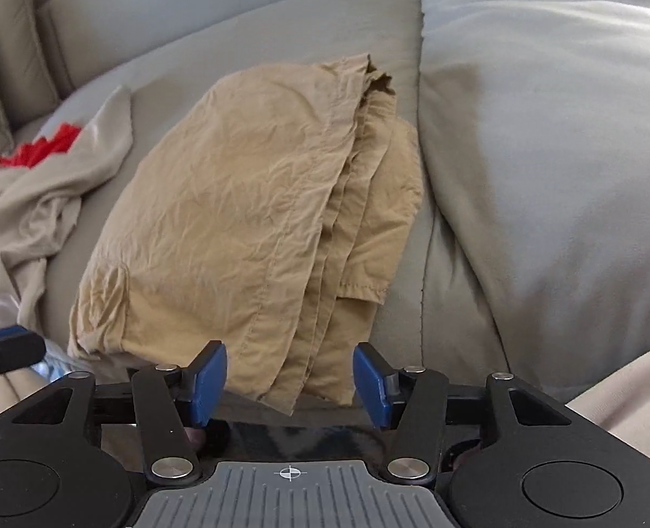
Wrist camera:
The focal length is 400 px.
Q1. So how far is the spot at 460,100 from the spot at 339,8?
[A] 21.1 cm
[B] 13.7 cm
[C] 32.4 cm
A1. C

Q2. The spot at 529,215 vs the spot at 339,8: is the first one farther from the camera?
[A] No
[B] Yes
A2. A

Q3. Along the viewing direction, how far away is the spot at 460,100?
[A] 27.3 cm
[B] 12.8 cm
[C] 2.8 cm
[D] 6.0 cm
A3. A

